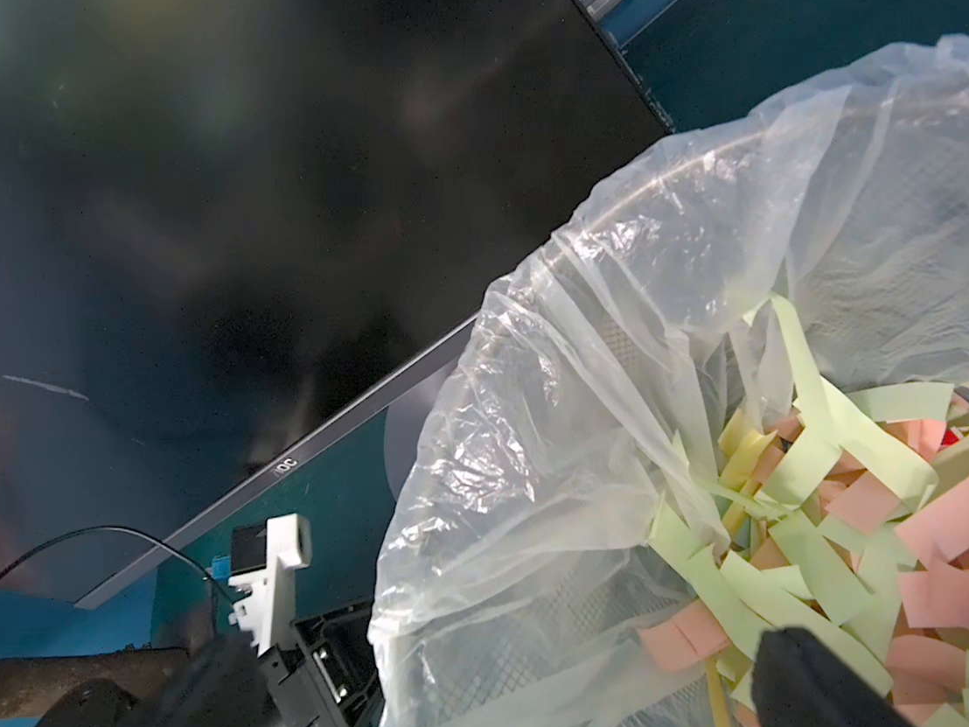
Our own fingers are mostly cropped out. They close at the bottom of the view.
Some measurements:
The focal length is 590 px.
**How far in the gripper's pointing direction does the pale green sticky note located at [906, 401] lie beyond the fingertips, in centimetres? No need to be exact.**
17 cm

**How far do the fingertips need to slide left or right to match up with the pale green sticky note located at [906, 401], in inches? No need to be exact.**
Right by 7 in

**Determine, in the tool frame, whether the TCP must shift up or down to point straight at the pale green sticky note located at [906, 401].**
Down

